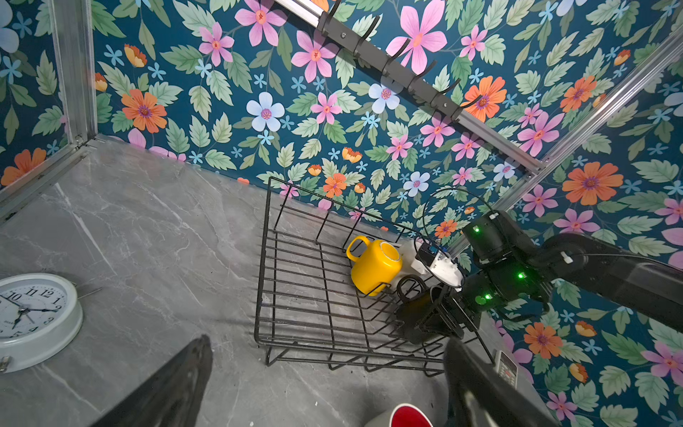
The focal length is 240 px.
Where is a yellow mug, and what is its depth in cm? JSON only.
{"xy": [378, 265], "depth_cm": 48.7}
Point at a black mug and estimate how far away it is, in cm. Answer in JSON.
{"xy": [425, 317], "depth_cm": 45.1}
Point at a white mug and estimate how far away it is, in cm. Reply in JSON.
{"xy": [402, 411], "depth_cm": 34.3}
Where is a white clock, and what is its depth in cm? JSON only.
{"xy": [48, 326], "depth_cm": 24.7}
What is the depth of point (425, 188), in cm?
79.2
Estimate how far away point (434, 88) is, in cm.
59.2
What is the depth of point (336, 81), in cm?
56.0
